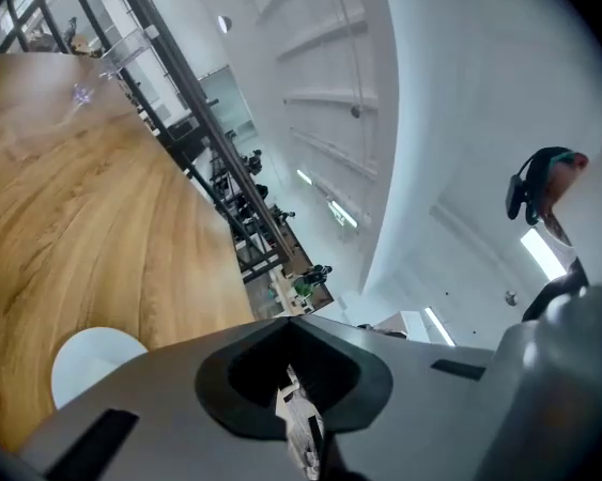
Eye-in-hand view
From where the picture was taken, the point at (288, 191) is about 5827 millimeters away.
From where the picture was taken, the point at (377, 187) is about 1582 millimeters away.
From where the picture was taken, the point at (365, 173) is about 3210 millimeters away.
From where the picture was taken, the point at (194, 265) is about 390 millimeters away.
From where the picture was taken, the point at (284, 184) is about 5848 millimeters away.
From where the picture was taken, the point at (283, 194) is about 5811 millimeters away.
